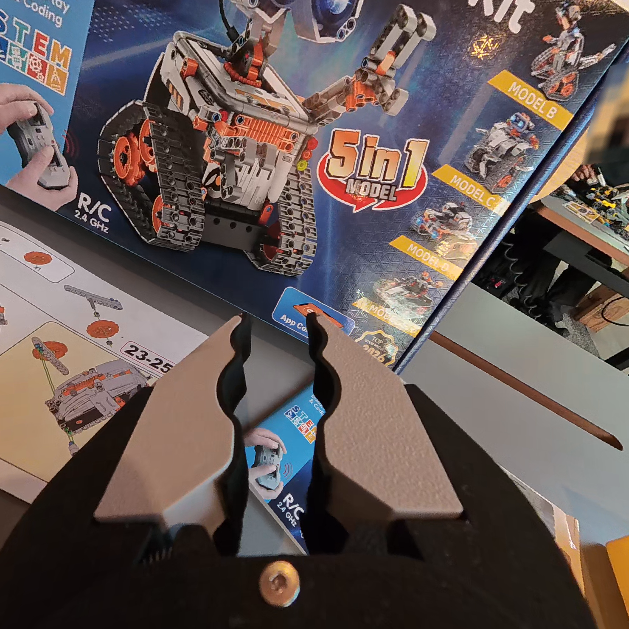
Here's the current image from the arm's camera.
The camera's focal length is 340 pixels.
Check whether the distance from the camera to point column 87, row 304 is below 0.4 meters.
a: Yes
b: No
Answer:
a
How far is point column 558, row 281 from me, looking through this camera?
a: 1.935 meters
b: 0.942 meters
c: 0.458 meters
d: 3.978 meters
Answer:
a
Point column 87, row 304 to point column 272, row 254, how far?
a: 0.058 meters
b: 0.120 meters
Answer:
b
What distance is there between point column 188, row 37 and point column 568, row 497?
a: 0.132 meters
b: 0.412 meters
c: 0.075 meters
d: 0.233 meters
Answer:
b
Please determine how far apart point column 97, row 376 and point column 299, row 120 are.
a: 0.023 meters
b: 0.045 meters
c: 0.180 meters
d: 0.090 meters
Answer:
c
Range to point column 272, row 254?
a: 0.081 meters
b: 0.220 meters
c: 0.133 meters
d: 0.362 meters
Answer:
b
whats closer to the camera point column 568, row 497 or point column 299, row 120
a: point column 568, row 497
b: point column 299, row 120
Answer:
b
